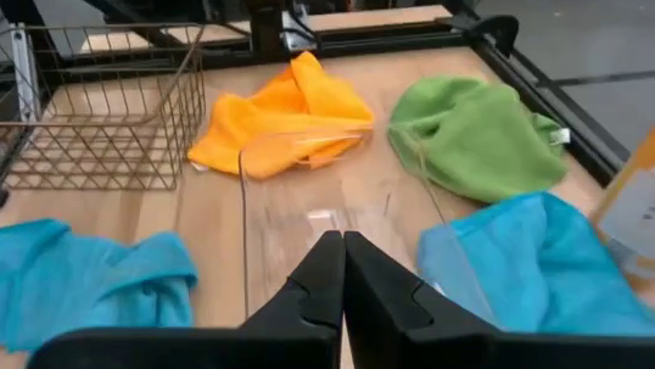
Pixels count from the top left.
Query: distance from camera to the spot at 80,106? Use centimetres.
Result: The camera is 58.3 cm from the spot at 80,106.
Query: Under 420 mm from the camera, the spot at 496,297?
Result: yes
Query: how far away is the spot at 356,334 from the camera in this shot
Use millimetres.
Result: Around 90 mm.
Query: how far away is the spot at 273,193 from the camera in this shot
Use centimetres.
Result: Close to 46.1 cm.
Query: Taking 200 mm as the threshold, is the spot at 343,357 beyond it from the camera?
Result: yes
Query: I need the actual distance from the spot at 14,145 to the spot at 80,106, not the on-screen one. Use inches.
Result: 4.2 in
